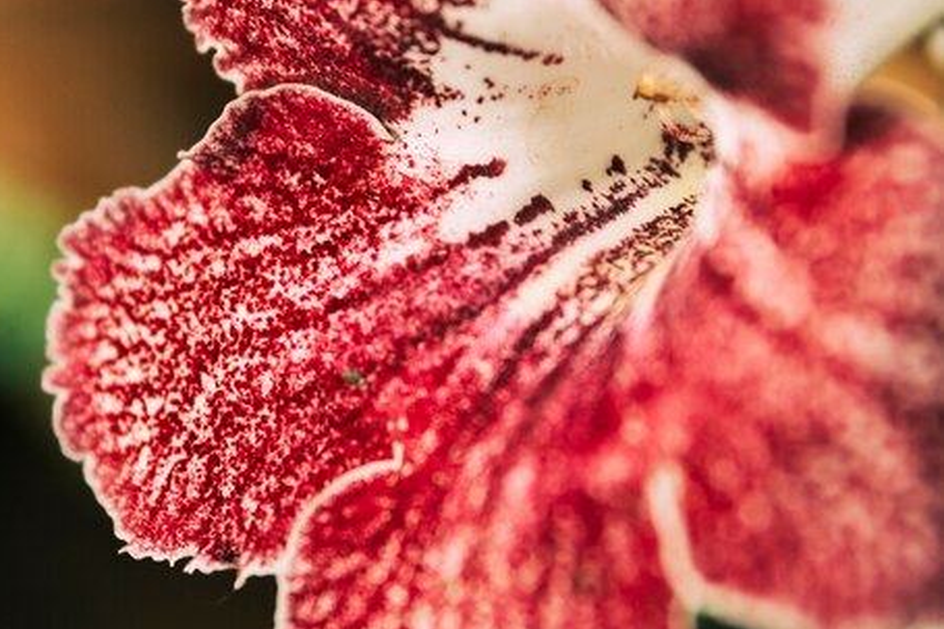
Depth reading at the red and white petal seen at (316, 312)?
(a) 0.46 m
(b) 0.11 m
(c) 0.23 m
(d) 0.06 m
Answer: b
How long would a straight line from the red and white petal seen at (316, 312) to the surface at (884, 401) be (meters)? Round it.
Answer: 0.02 m
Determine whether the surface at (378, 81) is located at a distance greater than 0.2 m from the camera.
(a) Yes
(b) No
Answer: b
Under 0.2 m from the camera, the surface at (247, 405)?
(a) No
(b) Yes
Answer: b
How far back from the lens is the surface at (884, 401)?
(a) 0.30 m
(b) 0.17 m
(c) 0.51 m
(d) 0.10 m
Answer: d
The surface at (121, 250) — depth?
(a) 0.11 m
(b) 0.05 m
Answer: a
